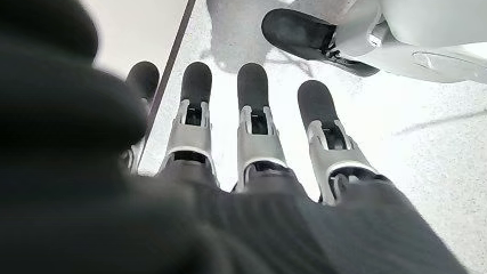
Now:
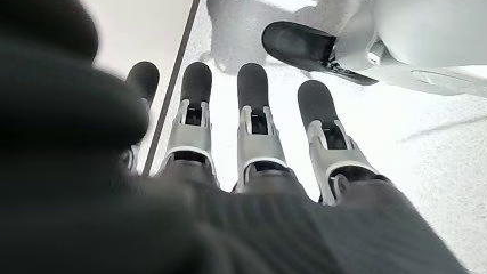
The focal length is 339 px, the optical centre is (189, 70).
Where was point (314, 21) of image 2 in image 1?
[315, 10]
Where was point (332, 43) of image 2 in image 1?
[332, 32]
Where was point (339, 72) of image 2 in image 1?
[338, 61]
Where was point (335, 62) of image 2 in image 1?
[335, 49]
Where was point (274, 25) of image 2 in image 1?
[273, 12]
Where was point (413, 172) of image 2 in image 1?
[406, 165]
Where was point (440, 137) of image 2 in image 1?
[435, 131]
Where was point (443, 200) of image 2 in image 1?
[434, 193]
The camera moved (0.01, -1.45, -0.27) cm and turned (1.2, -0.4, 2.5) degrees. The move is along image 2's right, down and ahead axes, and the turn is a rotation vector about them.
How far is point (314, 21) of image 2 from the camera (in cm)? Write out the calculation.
In image 1: (315, 10)
Lens distortion: small
With the camera's turn undone = (315, 10) rotated by (-1.2, 0.4, -2.5) degrees = (315, 12)
Disparity in y = 12 − 21 = -9 px, too small to triangulate
Depth by eye ≈ 52.8 cm
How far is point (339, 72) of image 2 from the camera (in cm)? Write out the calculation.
In image 1: (338, 61)
Lens distortion: small
With the camera's turn undone = (338, 61) rotated by (-1.2, 0.4, -2.5) degrees = (340, 62)
Disparity in y = 62 − 72 = -10 px
Pixels from centre = 62 − 70 = -8 px
Depth = (focal length × move down − pixels from centre × move ahead) ÷ disparity = (339 × (-1.45) − (-8) × (-0.27)) ÷ (-10) = (-491.55 − 2.16) ÷ (-10) = -493.71 ÷ (-10) = 49.4 cm
